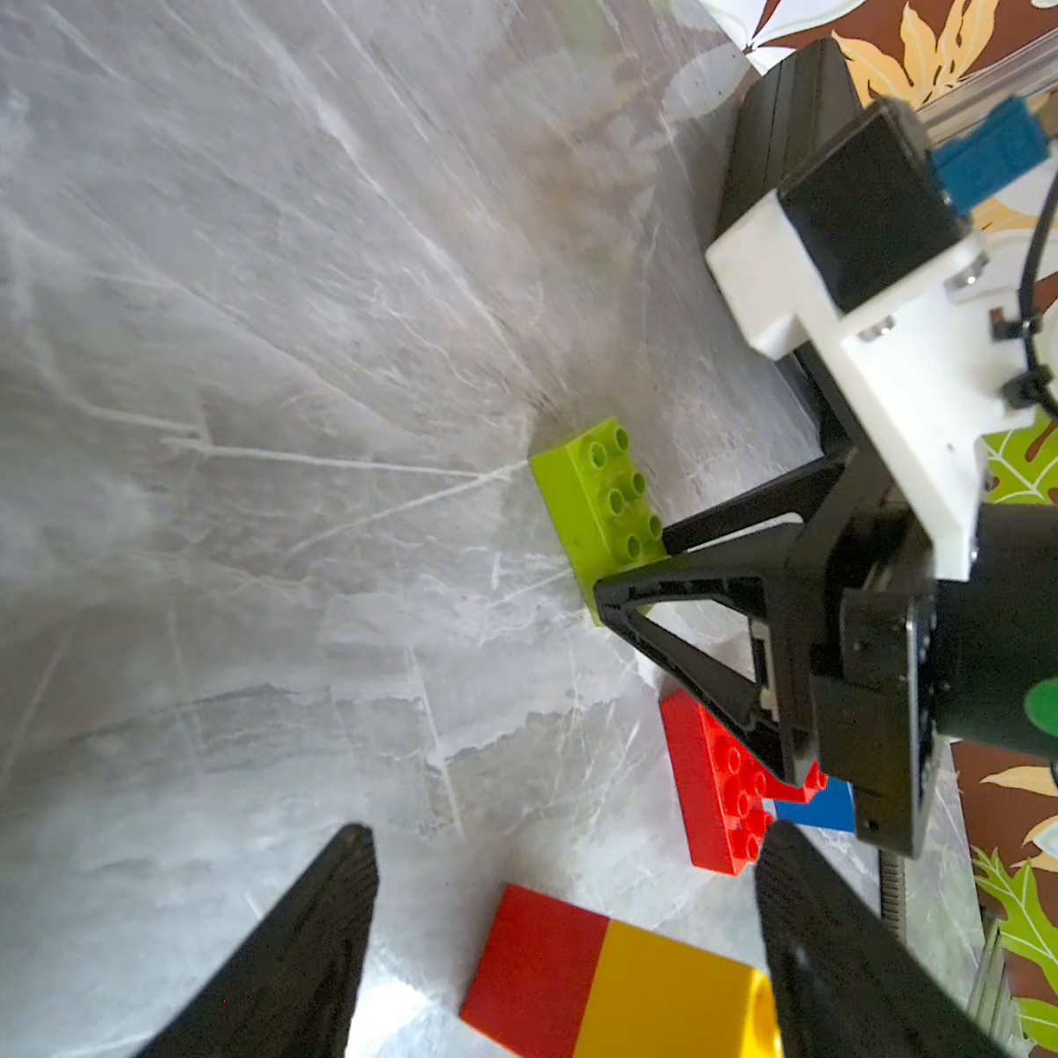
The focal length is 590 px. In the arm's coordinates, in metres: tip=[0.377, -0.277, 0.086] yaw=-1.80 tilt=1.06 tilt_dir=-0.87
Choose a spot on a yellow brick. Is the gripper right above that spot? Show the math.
Yellow brick: at (673, 1001)
Going straight down, the gripper lands at: (348, 816)
Error right in the image: about 0.047 m
Error up in the image: about -0.033 m
Image right, in the arm's axes = (cos(yaw), sin(yaw)) = (cos(-1.80), sin(-1.80)) = (-0.227, -0.974)
Image up, in the arm's axes = (-sin(yaw), cos(yaw)) = (0.974, -0.227)
Move = error right * image right + error up * image up = 0.047 * (-0.227, -0.974) + (-0.033) * (0.974, -0.227) = (-0.043, -0.038) m
Goal = tip + move = (0.377, -0.277) + (-0.043, -0.038) = (0.334, -0.315) m
Distance to move = sqrt((-0.043)^2 + (-0.038)^2) = 0.057 m
Lined up (within 0.02 m)? 0.057 >= 0.02, so no
